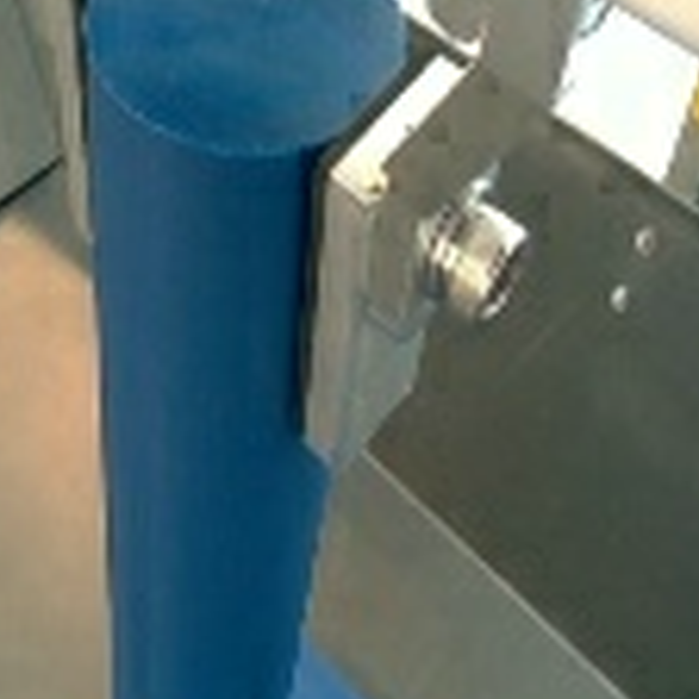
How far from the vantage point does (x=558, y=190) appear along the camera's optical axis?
1.348 feet

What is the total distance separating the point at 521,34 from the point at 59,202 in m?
0.497

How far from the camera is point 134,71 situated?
0.367 feet

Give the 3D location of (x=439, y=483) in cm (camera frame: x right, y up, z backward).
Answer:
(4.2, -4.8, -47.2)

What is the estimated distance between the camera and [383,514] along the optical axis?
0.474 metres

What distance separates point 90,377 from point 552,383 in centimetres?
22.9

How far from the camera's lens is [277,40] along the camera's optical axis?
119mm

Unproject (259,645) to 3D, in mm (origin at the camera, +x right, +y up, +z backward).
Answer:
(-15, -38, -164)

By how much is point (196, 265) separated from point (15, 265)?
0.452 metres

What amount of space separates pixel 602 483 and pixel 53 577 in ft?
0.794

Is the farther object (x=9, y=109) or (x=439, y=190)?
(x=9, y=109)

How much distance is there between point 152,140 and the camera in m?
0.108

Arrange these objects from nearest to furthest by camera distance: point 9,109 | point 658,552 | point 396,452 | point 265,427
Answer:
point 265,427, point 658,552, point 396,452, point 9,109

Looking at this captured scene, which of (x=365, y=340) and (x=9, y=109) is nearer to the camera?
(x=365, y=340)

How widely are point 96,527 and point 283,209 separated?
1.189ft

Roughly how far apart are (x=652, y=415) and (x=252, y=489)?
0.297m

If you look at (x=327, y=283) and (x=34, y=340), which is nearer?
(x=327, y=283)

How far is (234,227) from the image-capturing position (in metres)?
0.113

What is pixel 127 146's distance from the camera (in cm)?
11.1

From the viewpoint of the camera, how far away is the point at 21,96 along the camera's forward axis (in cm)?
56.9

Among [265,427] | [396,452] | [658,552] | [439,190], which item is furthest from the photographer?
[396,452]

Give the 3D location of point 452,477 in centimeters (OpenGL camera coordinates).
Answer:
(4.7, -4.5, -46.7)

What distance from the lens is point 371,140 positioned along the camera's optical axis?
11.1 centimetres
